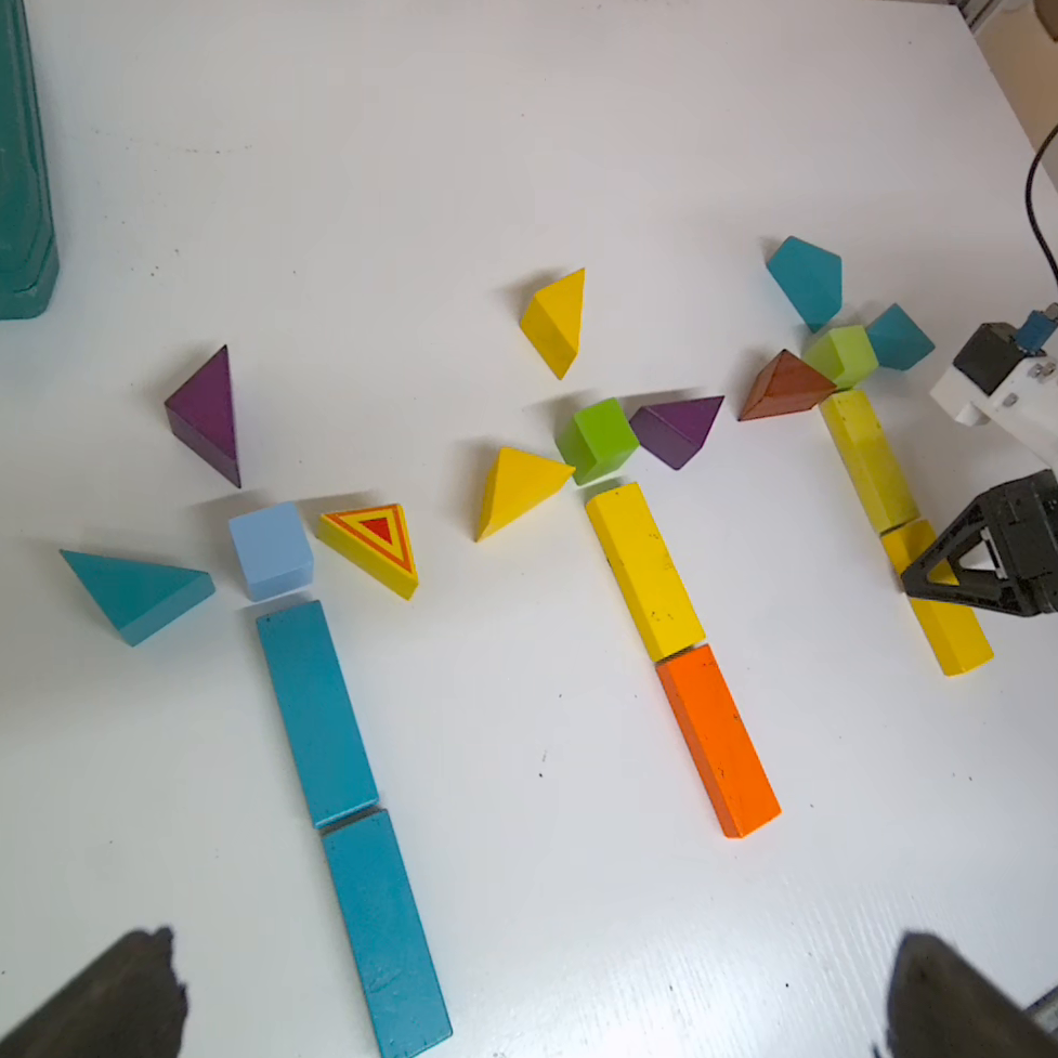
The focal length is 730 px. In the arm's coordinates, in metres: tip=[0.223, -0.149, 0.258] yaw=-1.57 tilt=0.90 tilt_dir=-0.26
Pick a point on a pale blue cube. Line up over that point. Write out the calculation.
Pale blue cube: at (270, 549)
Going straight down, the gripper lands at: (357, 905)
Error right in the image ≈ -0.052 m
Error up in the image ≈ 0.135 m
Image right, in the arm's axes = (cos(yaw), sin(yaw)) = (cos(-1.57), sin(-1.57)) = (0.001, -1.000)
Image up, in the arm's axes = (-sin(yaw), cos(yaw)) = (1.000, 0.001)
Move = error right × image right + error up × image up = -0.052 × (0.001, -1.000) + 0.135 × (1.000, 0.001) = (0.135, 0.052) m
Target = tip + move = (0.223, -0.149) + (0.135, 0.052) = (0.358, -0.097) m
Distance to move = √(0.135² + 0.052²) = 0.145 m
Lined up already (within 0.02 m)? 0.145 ≥ 0.02, so no
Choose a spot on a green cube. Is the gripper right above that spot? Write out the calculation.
Green cube: at (600, 440)
Going straight down, the gripper lands at: (357, 905)
Error right in the image ≈ 0.106 m
Error up in the image ≈ 0.213 m
Image right, in the arm's axes = (cos(yaw), sin(yaw)) = (cos(-1.57), sin(-1.57)) = (0.001, -1.000)
Image up, in the arm's axes = (-sin(yaw), cos(yaw)) = (1.000, 0.001)
Move = error right × image right + error up × image up = 0.106 × (0.001, -1.000) + 0.213 × (1.000, 0.001) = (0.213, -0.106) m
Target = tip + move = (0.223, -0.149) + (0.213, -0.106) = (0.436, -0.255) m
Distance to move = √(0.213² + (-0.106)²) = 0.238 m
Lined up (within 0.02 m)? 0.238 ≥ 0.02, so no
